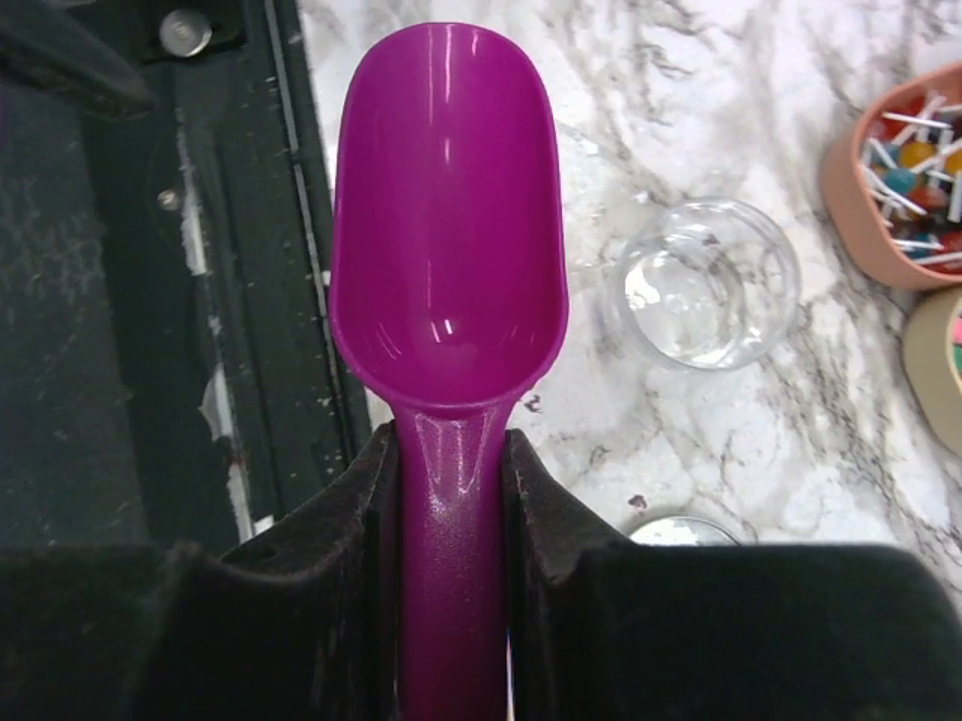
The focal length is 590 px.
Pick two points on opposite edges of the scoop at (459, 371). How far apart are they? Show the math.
Physical size ≈ 4.2 cm
Edge pixels: (353, 371), (544, 371)
Size in pixels = 544 - 353 = 191 px
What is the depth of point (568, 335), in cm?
33.5
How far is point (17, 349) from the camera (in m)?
0.356
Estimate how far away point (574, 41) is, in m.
0.342
